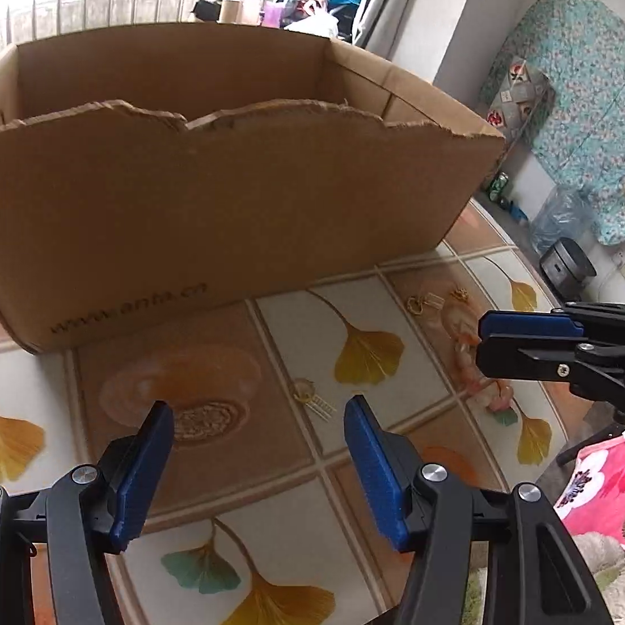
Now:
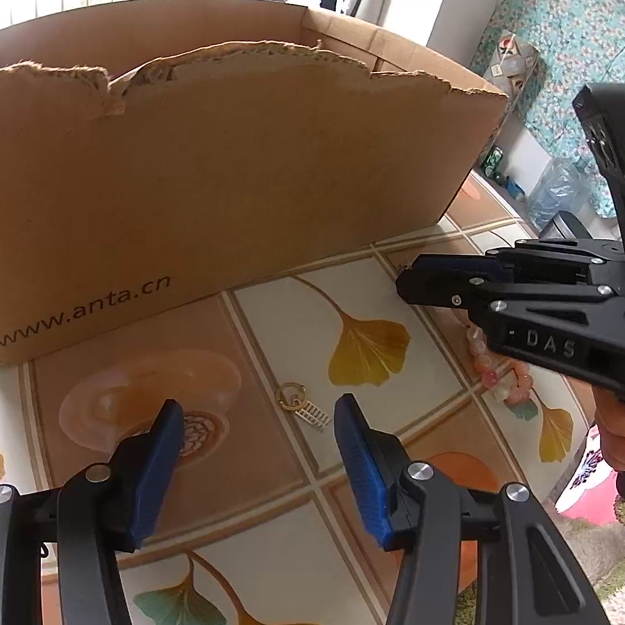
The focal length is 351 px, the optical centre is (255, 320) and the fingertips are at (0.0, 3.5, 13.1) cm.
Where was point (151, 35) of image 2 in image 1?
[189, 57]
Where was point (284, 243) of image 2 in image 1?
[302, 261]
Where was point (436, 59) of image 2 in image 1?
[443, 100]
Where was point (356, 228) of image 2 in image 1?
[364, 251]
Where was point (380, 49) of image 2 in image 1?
[393, 85]
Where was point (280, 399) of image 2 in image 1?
[293, 392]
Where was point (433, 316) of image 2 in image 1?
[426, 330]
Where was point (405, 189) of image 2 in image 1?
[408, 219]
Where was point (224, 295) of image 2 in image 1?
[247, 302]
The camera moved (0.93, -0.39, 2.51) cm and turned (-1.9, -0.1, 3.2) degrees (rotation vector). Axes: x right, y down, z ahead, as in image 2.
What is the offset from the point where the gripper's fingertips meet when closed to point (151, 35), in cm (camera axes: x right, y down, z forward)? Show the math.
In image 1: (189, 57)
Lens distortion: too large to triangulate
Estimated depth ≈ 17.5 cm
Right of the camera ≈ -7.3 cm
Down from the camera ≈ -19.8 cm
From the fingertips = (right, down, depth) - fingertips = (-7.3, -19.8, 17.5) - (0.0, 3.5, 13.1) = (-7.3, -23.3, 4.4) cm
Would closing now pinch that exact spot? no
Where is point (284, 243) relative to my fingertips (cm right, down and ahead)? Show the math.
In image 1: (302, 261)
Lens distortion: small
Corrected for the turn = (302, 261) rotated by (1.9, 0.1, -3.2) degrees = (299, 246)
Shift in x = 299 - 284 = 15 px
Pixels from centre = 299 - 255 = 44 px
Depth = (focal length × move right - pixels from centre × move ahead) / shift = (351 × 0.93 - 44 × 2.51) / 15 = (326.43 - 110.44) / 15 = 215.99 / 15 = 14.4 cm
Right of the camera = (x - centre x) × depth / focal length = (284 - 255) × 14.4 / 351 = 1.2 cm
Down from the camera = (y - centre y) × depth / focal length = (243 - 320) × 14.4 / 351 = -3.2 cm
From the fingertips = (right, down, depth) - fingertips = (1.2, -3.2, 14.4) - (0.0, 3.5, 13.1) = (1.2, -6.7, 1.3) cm
Would closing now pinch that exact spot? no
